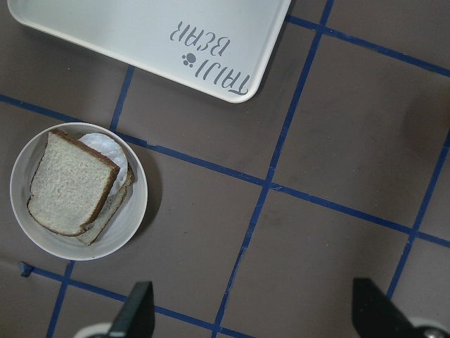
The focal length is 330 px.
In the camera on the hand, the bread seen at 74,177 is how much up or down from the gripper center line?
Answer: up by 1.3 centimeters
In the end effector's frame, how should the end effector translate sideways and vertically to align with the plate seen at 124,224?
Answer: left by 16.5 centimeters, down by 6.1 centimeters
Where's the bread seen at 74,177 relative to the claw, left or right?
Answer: left
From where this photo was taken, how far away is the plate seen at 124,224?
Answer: 48.5 centimeters
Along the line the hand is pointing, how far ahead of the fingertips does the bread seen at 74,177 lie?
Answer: 29.3 centimeters
